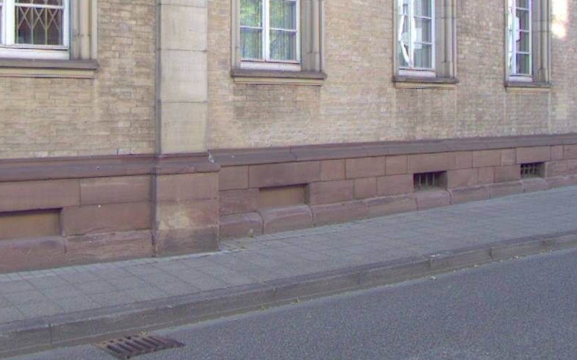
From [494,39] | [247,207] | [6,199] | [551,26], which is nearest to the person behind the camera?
[6,199]

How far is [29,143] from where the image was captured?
6.07 meters

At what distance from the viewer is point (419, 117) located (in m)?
10.6

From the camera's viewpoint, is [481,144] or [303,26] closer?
[303,26]

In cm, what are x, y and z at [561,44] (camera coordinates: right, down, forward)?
(486, -242, 1369)

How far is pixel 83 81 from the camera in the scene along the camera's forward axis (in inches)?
249

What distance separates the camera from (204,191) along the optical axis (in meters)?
7.04

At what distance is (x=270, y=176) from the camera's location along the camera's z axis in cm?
820

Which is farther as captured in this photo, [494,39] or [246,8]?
[494,39]

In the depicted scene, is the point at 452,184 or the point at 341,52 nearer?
the point at 341,52

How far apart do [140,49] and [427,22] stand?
565 centimetres

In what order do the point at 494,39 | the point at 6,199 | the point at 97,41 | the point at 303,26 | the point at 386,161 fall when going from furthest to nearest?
the point at 494,39
the point at 386,161
the point at 303,26
the point at 97,41
the point at 6,199

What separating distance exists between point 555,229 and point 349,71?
2974 millimetres

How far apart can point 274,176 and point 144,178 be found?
1931 mm

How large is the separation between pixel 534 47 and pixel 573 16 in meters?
1.54

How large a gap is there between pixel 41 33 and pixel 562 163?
984 centimetres

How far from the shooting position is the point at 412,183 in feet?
34.8

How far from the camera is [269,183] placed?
27.7 feet

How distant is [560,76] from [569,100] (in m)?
0.60

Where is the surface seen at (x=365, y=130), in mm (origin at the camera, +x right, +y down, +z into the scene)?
(996, -650, 9731)

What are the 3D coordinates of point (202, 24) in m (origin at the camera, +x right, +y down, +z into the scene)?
(-0.92, -1.61, 7.50)

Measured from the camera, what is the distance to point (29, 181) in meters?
6.02

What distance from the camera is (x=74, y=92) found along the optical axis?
632 cm
